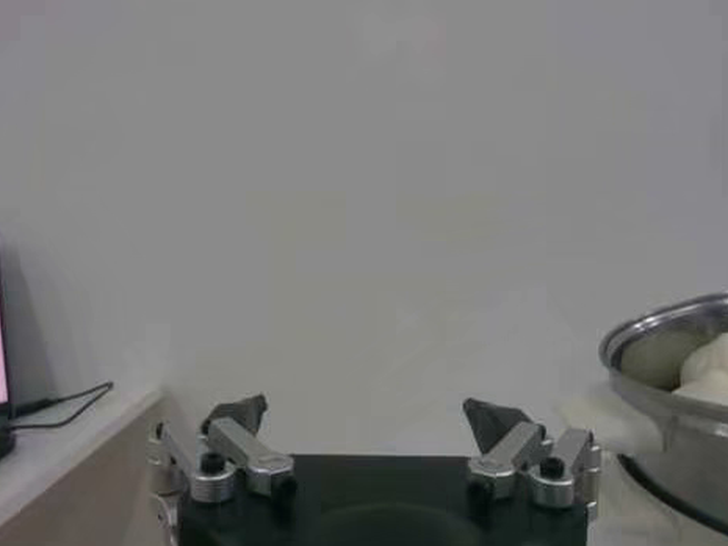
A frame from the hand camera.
camera-to-point [49, 393] distance - 71 centimeters
point [531, 208] range from camera - 64 centimeters
point [80, 243] camera depth - 68 centimeters
point [586, 99] distance from viewpoint - 62 centimeters
point [478, 152] depth - 64 centimeters
